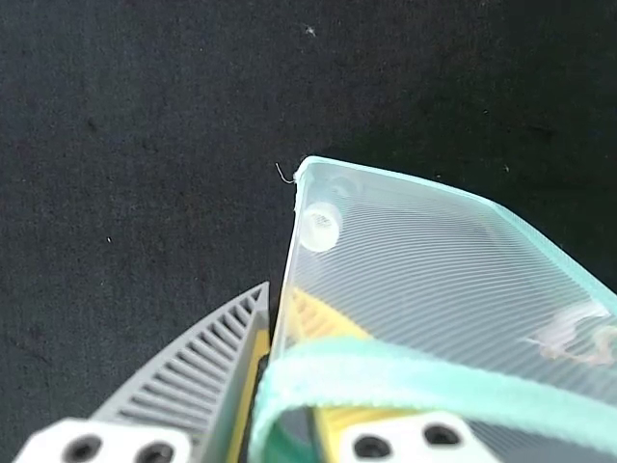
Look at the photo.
Find the real distance, not the image one, between the surface at column 111, row 104 and the surface at column 39, row 188. [cm]

around 6.6 cm

Give me the range from the camera to the surface at column 401, row 173. [cm]

around 25.5 cm

Based on this photo, what's the distance between the surface at column 587, row 46 and the surface at column 401, row 173 (cm)?

around 12.8 cm

The surface at column 57, row 244 is how far from the surface at column 267, row 180 (cm)?

around 13.1 cm

